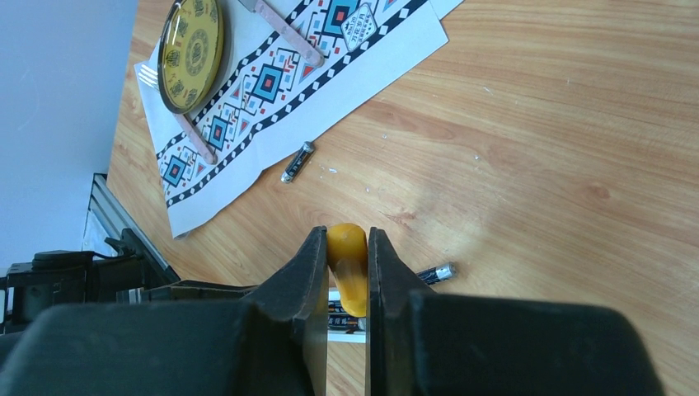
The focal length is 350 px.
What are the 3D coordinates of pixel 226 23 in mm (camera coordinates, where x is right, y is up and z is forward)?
(-130, 187, 381)

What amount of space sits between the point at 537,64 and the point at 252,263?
286 mm

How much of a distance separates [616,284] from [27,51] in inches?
30.36

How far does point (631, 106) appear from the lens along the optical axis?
0.537 ft

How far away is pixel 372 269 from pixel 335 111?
20.2 cm

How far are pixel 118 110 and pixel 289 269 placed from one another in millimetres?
707

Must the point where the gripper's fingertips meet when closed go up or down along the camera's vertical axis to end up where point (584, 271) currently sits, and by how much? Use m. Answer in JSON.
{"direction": "down", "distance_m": 0.019}

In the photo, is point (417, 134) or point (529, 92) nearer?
point (529, 92)

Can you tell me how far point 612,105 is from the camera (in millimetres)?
168

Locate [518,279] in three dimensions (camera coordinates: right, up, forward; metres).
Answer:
(0.094, -0.046, 0.192)

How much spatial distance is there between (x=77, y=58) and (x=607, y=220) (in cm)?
74.7

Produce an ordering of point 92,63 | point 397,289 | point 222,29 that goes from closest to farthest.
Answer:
point 397,289 → point 222,29 → point 92,63

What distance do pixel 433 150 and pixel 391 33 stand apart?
3.60 inches

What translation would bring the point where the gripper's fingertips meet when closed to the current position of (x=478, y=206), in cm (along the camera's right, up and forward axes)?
(8.4, 1.2, 5.9)

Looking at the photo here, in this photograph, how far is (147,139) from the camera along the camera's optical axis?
526mm

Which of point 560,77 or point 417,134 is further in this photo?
point 417,134

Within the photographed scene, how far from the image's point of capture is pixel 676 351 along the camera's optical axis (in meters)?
0.15

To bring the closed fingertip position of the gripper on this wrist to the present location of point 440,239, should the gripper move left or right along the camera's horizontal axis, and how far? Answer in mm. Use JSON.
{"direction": "right", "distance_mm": 66}

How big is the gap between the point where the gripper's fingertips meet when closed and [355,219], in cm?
11.8

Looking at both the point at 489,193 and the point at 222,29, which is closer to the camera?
the point at 489,193

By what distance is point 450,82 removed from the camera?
0.22m

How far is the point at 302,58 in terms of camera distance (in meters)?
0.31

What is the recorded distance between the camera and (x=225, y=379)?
0.111 feet

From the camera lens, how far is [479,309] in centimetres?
3.4

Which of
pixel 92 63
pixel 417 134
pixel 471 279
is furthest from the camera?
pixel 92 63

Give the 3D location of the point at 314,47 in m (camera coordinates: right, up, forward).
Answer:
(-0.027, 0.126, 0.299)

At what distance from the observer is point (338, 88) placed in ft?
0.92
